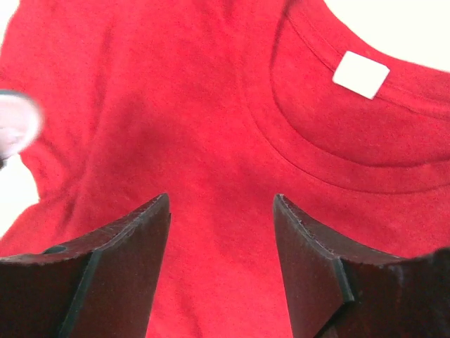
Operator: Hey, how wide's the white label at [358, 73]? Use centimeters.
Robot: About 2.8 centimeters across.
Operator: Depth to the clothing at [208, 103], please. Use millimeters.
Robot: I'd estimate 193 millimeters.
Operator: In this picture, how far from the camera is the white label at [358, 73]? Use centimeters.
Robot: It's roughly 17.3 centimeters from the lens.
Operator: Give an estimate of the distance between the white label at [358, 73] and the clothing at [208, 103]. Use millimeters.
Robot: Best guess: 100 millimeters.
